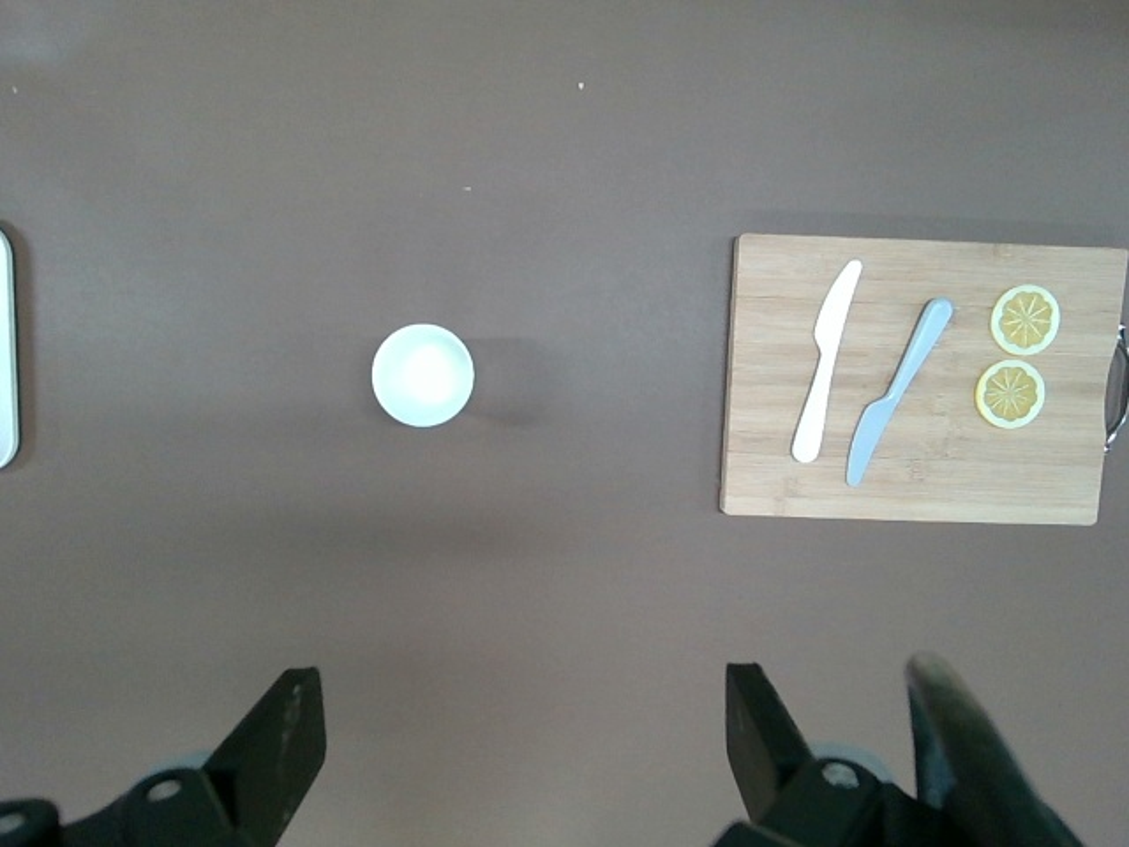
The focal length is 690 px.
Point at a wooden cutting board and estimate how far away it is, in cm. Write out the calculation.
Pixel: (942, 466)
Edge pixels: (918, 519), (929, 243)
Span in the image = √((929 - 918)² + (519 - 243)²) = 276 px
True span ≈ 23.7 cm
Depth = focal length × true span / span in the image = 690 × 23.7 / 276 = 59.2 cm
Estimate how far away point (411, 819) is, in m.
0.630
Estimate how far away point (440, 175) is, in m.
0.570
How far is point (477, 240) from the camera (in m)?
0.576
